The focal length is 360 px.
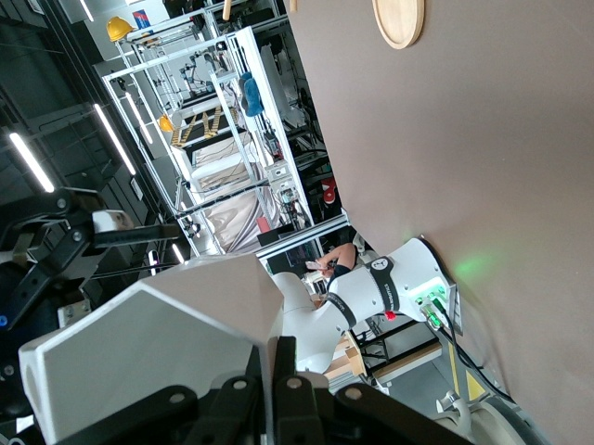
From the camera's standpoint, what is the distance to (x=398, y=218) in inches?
38.63

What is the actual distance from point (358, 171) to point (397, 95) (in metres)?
0.465

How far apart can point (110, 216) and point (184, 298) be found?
15.0 centimetres

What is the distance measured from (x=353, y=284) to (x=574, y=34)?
0.625 meters

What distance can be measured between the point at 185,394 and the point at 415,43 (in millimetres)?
635

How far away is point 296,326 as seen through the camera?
0.835 m

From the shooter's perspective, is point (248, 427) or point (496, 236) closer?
point (248, 427)

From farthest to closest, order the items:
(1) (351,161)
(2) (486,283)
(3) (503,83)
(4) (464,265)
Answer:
(1) (351,161) → (4) (464,265) → (2) (486,283) → (3) (503,83)

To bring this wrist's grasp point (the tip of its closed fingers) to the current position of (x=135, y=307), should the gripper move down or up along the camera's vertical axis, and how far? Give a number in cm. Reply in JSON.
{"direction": "up", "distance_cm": 2.2}

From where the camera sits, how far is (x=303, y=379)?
119mm

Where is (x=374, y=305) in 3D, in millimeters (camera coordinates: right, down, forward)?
(175, 191, 839)

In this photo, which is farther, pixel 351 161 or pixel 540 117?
pixel 351 161

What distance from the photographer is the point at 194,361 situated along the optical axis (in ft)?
0.638

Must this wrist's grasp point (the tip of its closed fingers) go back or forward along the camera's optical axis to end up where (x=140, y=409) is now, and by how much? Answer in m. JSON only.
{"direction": "back", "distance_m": 0.060}

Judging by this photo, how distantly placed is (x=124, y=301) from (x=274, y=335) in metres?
0.069

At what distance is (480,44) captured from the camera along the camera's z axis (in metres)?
0.454

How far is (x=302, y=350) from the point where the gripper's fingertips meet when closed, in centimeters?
68.9

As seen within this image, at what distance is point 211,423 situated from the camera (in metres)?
0.091

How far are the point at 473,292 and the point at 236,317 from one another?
2.305 feet

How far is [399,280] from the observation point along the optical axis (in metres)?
0.826

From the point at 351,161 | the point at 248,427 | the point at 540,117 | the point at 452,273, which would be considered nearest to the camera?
the point at 248,427

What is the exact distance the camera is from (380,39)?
69.6 centimetres

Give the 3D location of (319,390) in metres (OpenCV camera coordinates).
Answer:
(0.007, 0.056, 0.120)

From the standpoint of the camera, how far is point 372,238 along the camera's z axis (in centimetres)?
132.2

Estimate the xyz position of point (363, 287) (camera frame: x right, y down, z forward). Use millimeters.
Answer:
(150, 150, 843)

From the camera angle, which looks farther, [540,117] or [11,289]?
[540,117]

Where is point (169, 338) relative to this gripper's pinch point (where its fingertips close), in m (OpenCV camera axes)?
(-0.056, 0.000, 0.021)
